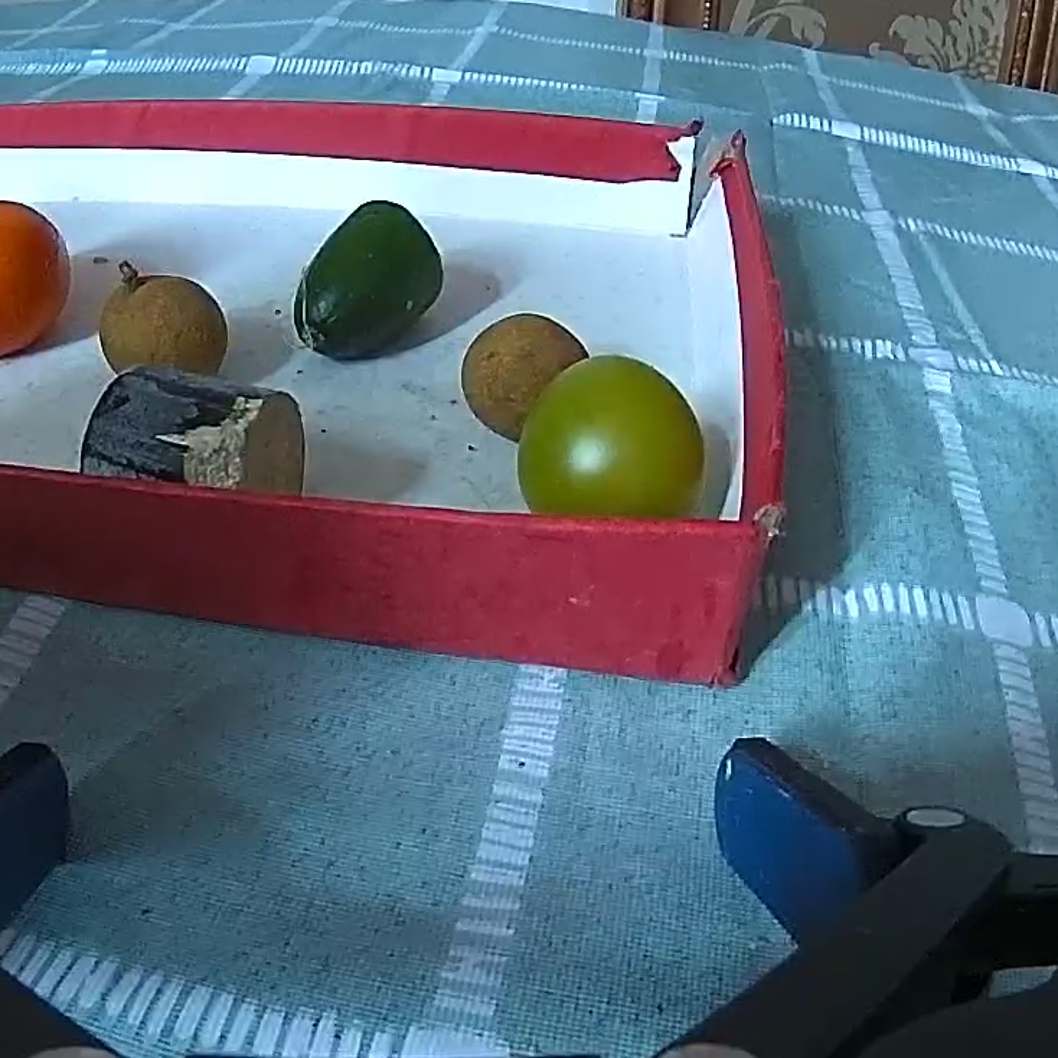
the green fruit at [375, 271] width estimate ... 3.9cm
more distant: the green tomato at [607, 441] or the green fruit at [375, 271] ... the green fruit
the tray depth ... 30.7cm
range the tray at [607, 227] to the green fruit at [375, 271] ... 9.8cm
